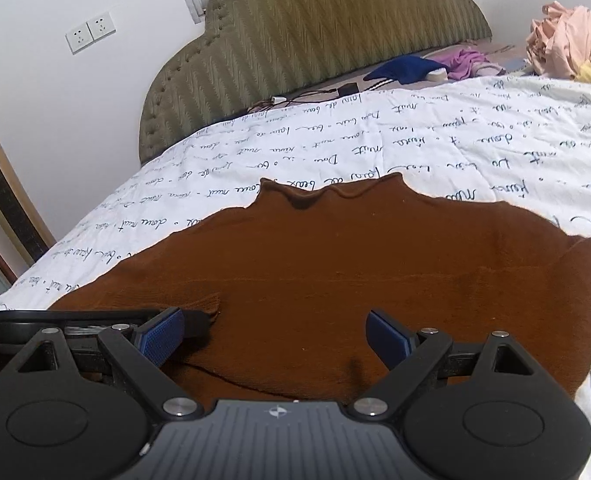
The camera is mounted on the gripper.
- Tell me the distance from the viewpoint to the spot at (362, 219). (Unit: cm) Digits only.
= 29.4
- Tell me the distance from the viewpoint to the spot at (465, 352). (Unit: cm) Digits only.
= 8.4
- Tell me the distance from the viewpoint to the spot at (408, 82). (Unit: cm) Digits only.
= 87.3
